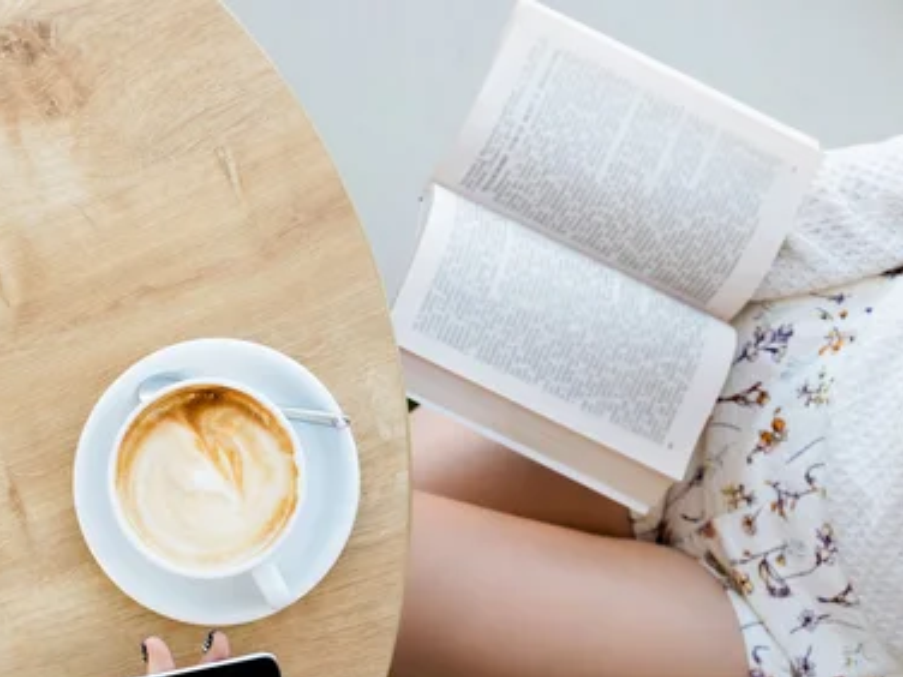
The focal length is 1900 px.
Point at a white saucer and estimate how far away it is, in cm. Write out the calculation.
Location: (308, 526)
Edges: (92, 553), (349, 430)
Size in the image = √((349 − 92)² + (553 − 430)²) = 285 px
Real size ≈ 15.7 cm
Depth = focal length × real size / size in the image = 1900 × 15.7 / 285 = 104.7 cm
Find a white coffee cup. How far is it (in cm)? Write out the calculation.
Location: (253, 560)
Edges: (162, 392), (277, 608)
Size in the image = √((277 − 162)² + (608 − 392)²) = 245 px
Real size ≈ 13.1 cm
Depth = focal length × real size / size in the image = 1900 × 13.1 / 245 = 101.6 cm
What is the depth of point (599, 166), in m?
1.266
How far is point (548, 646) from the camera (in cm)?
125.1
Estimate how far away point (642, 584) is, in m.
1.266
